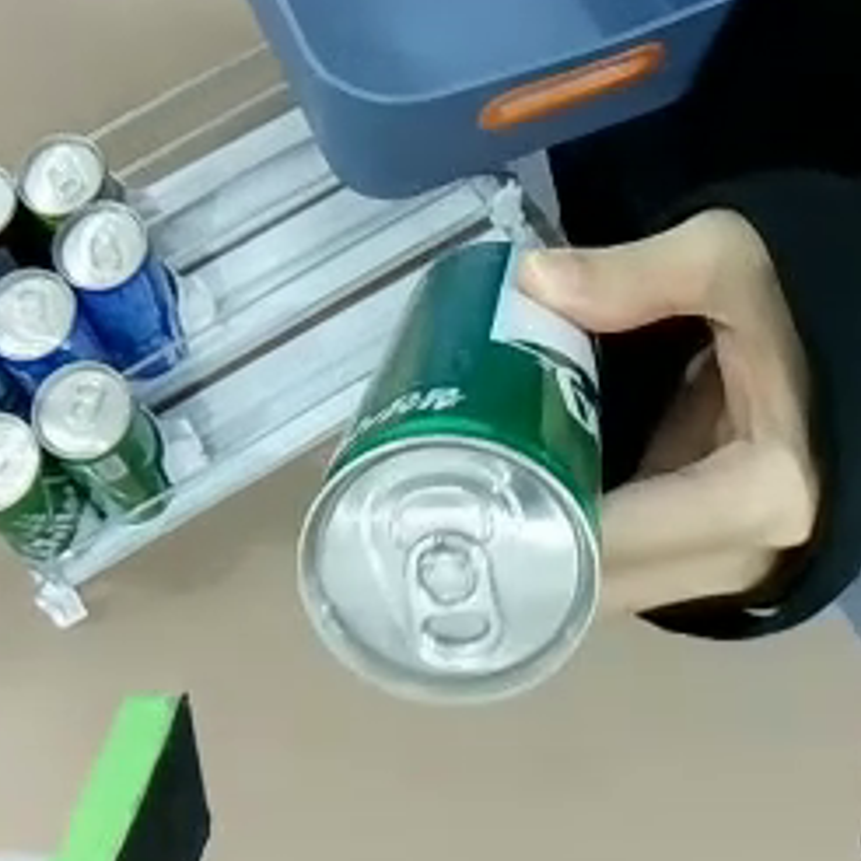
Please work out how wide the green can near x=103, y=439 is.
[1] 0.028 metres [2] 0.050 metres [3] 0.016 metres
-> [2] 0.050 metres
Is the width of the blue can near x=124, y=285 above 0.08 metres?
[1] Yes [2] No
-> [2] No
